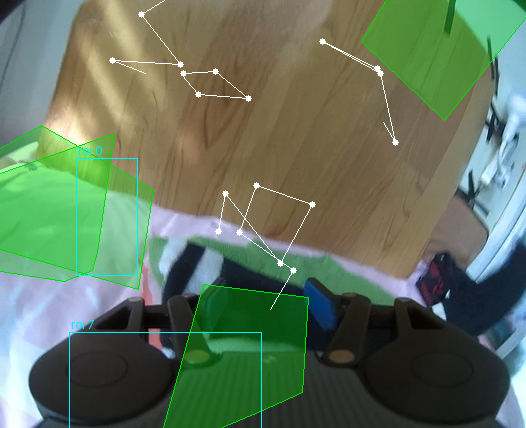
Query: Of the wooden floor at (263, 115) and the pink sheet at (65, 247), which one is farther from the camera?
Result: the wooden floor
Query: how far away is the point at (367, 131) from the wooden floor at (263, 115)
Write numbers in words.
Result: sixteen centimetres
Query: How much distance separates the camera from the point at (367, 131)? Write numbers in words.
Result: thirty-three centimetres
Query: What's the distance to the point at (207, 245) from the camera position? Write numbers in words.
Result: twenty-eight centimetres
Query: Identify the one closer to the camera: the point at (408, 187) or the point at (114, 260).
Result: the point at (114, 260)
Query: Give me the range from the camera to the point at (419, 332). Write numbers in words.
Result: six centimetres
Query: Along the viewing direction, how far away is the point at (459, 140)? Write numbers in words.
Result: thirty-five centimetres
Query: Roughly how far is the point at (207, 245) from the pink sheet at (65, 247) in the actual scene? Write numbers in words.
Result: sixteen centimetres
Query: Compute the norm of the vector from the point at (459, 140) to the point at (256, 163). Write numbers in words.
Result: forty centimetres
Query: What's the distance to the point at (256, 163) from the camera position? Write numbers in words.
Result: thirty-five centimetres
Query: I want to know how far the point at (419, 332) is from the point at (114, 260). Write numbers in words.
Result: twenty-five centimetres
